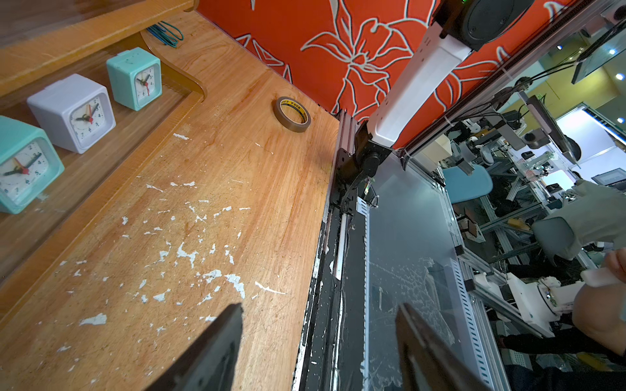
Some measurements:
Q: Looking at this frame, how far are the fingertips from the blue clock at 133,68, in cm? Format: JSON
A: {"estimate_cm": 36.8}
